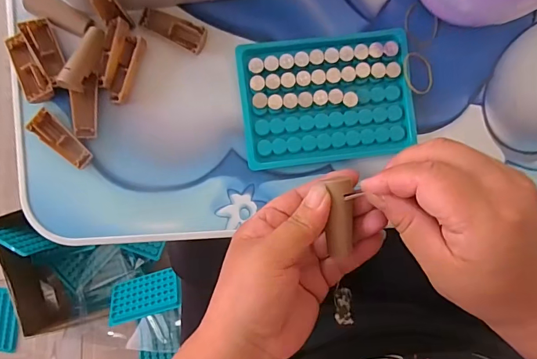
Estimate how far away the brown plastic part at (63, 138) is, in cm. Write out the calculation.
Endpoints: (33, 116), (89, 161)
Actual span ~ 5.5 cm
Span in pixels = sqrt((89 - 33)**2 + (161 - 116)**2) = 72 px
Focal length ~ 400 px
Distance from the camera = focal length * actual span / span in pixels = 400 * 5.5 / 72 = 30.6 cm
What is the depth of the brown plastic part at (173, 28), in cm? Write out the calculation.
Endpoints: (141, 16), (205, 43)
Actual span ~ 5.3 cm
Span in pixels = sqrt((205 - 141)**2 + (43 - 16)**2) = 69 px
Distance from the camera = focal length * actual span / span in pixels = 400 * 5.3 / 69 = 30.7 cm
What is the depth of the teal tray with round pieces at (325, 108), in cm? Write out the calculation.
Endpoints: (241, 108), (411, 89)
Actual span ~ 13.1 cm
Span in pixels = sqrt((411 - 241)**2 + (108 - 89)**2) = 171 px
Distance from the camera = focal length * actual span / span in pixels = 400 * 13.1 / 171 = 30.6 cm
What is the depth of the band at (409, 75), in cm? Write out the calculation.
Endpoints: (416, 52), (421, 95)
Actual span ~ 3.4 cm
Span in pixels = sqrt((421 - 416)**2 + (95 - 52)**2) = 43 px
Distance from the camera = focal length * actual span / span in pixels = 400 * 3.4 / 43 = 31.6 cm
